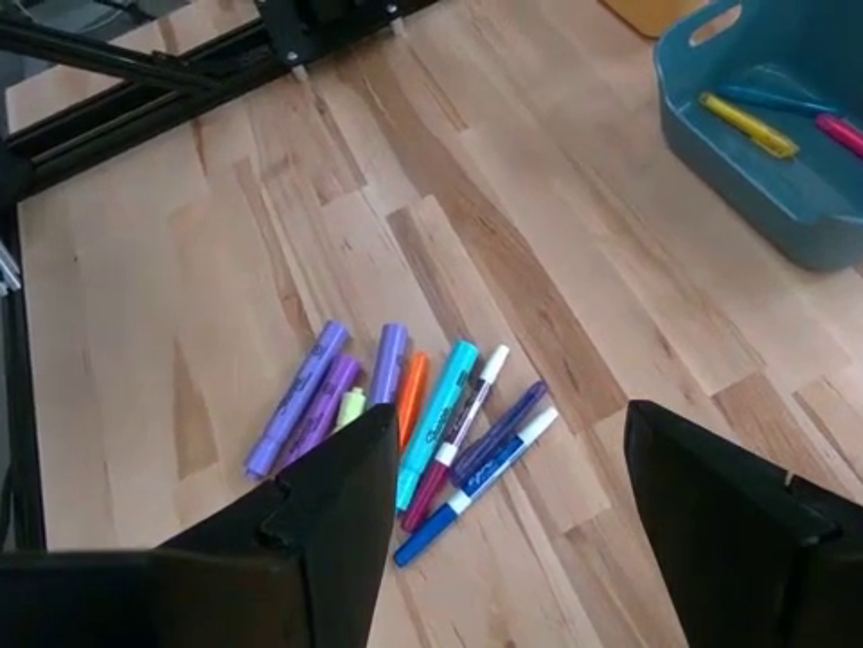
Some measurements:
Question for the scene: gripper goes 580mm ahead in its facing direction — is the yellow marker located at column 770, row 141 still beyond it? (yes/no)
no

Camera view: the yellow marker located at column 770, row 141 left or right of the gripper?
right

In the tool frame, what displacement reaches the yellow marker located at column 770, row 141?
220mm to the right, 32mm up, 362mm forward

